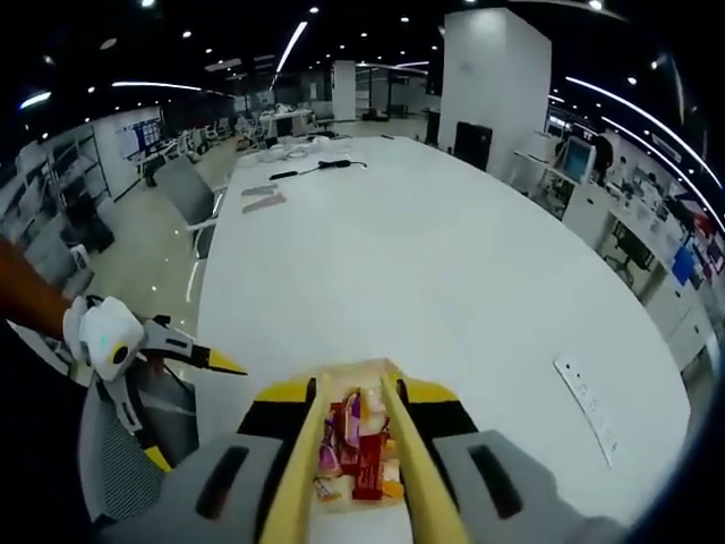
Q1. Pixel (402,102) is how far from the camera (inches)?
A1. 182.6 in

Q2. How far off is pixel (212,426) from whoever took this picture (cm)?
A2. 24.2 cm

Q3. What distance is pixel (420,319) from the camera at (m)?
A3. 0.391 m

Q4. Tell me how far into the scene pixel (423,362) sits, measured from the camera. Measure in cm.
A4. 33.3 cm

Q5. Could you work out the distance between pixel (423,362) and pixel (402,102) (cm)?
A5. 617.2 cm

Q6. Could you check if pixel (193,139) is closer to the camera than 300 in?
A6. yep

